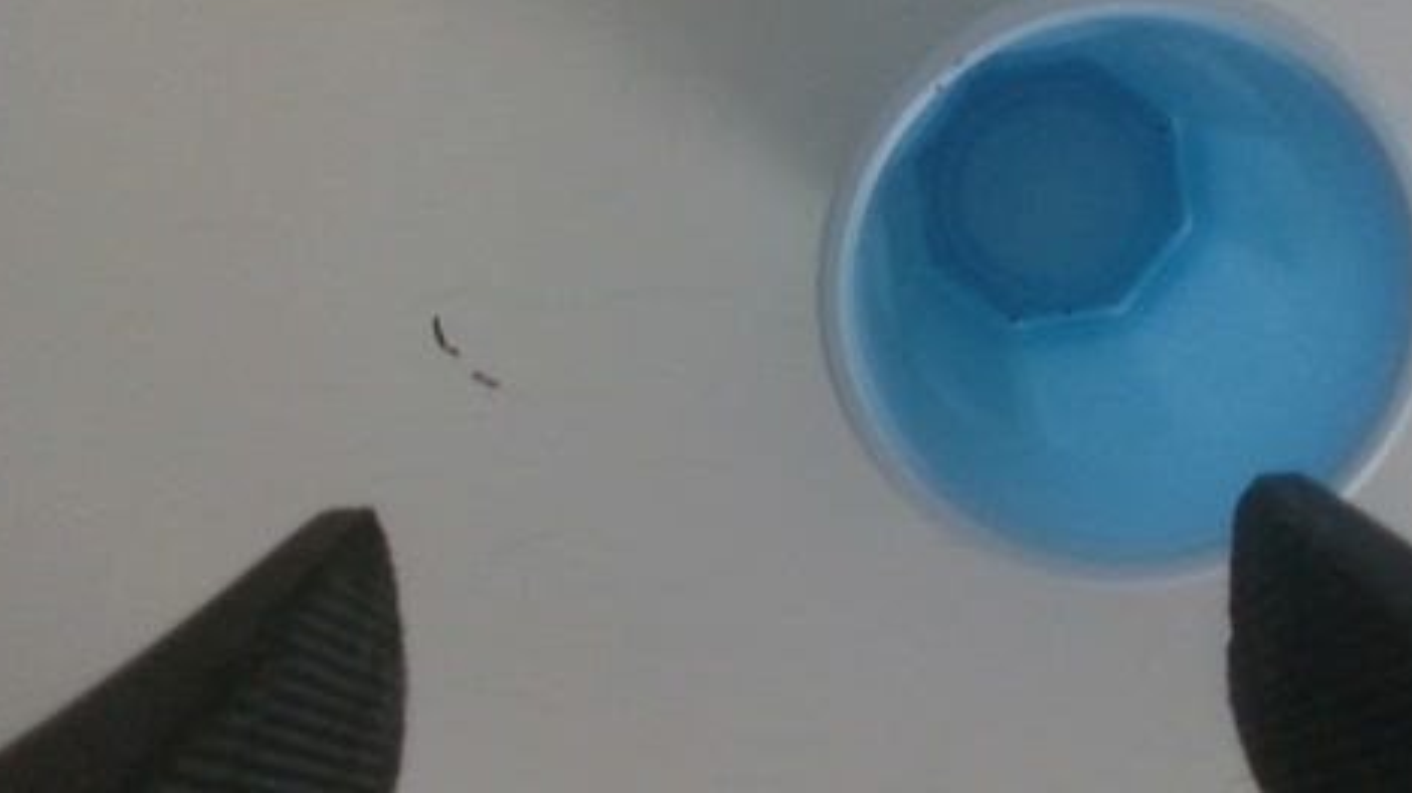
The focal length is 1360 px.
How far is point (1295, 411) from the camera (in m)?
0.17
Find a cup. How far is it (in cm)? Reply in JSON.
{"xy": [1129, 281], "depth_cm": 22.9}
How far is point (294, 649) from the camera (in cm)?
9.6
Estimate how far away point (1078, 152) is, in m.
0.23
